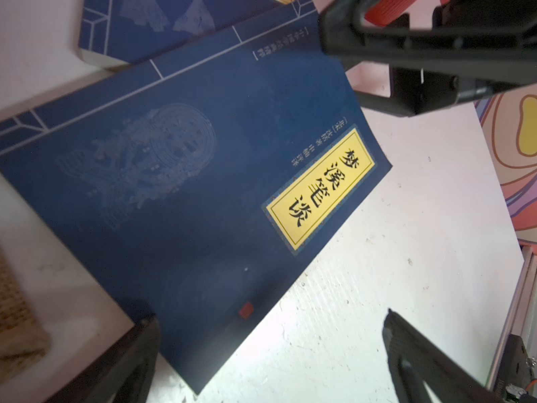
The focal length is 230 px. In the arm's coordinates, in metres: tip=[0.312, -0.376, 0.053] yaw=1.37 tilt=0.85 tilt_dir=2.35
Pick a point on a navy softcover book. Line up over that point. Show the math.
Navy softcover book: at (197, 170)
Where the gripper would land: (241, 312)
Gap right in the picture ≈ -0.029 m
Gap up in the picture ≈ 0.067 m
Picture right, in the arm's axes = (cos(yaw), sin(yaw)) = (cos(1.37), sin(1.37)) = (0.199, 0.980)
Picture up, in the arm's axes = (-sin(yaw), cos(yaw)) = (-0.980, 0.199)
Move = gap right * picture right + gap up * picture up = -0.029 * (0.199, 0.980) + 0.067 * (-0.980, 0.199) = (-0.071, -0.015) m
Target = tip + move = (0.312, -0.376) + (-0.071, -0.015) = (0.241, -0.391) m
Length of the move = sqrt((-0.071)^2 + (-0.015)^2) = 0.073 m
Lined up to begin with (within 0.02 m)? 0.073 >= 0.02, so no
